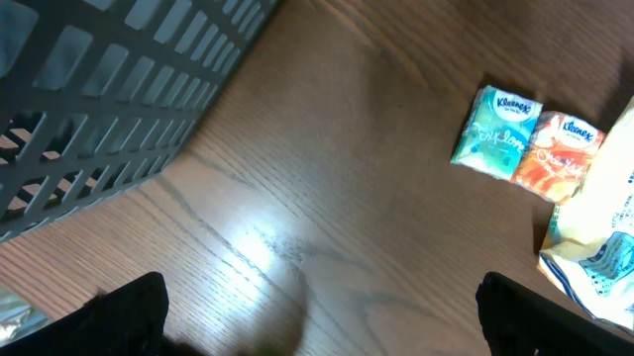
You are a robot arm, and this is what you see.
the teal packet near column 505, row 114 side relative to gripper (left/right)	Right
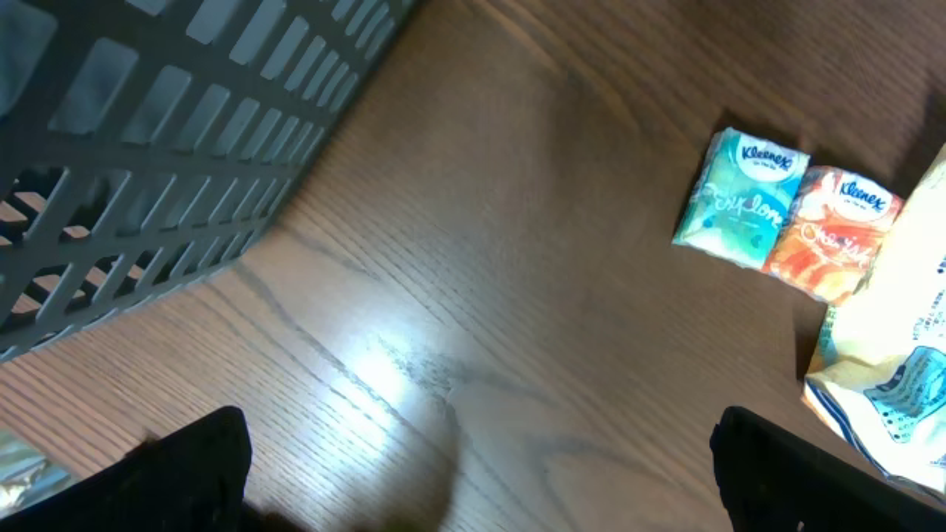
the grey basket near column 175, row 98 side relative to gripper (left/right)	Left
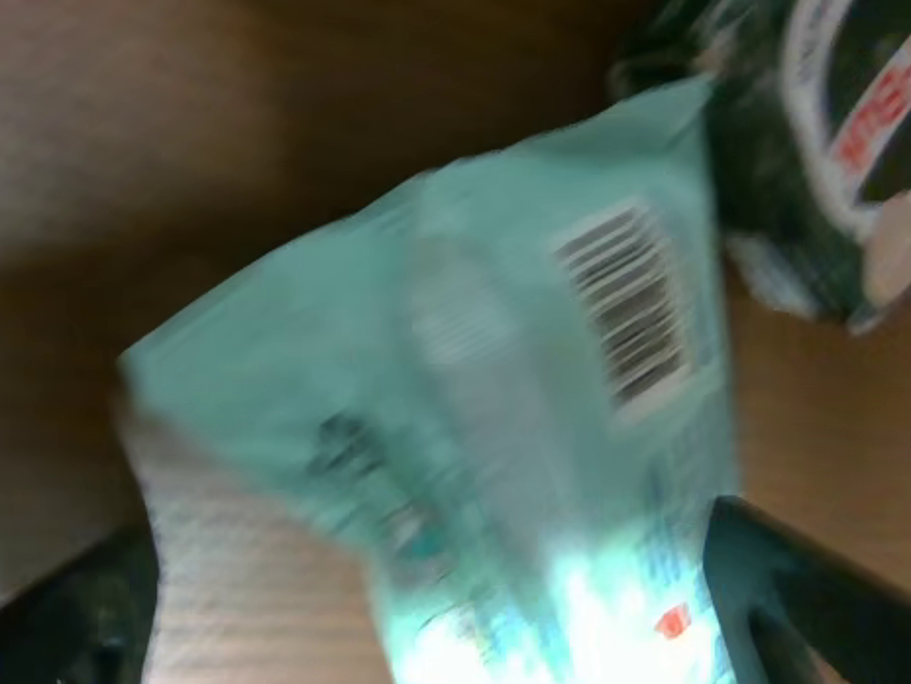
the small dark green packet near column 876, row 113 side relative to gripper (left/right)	Right
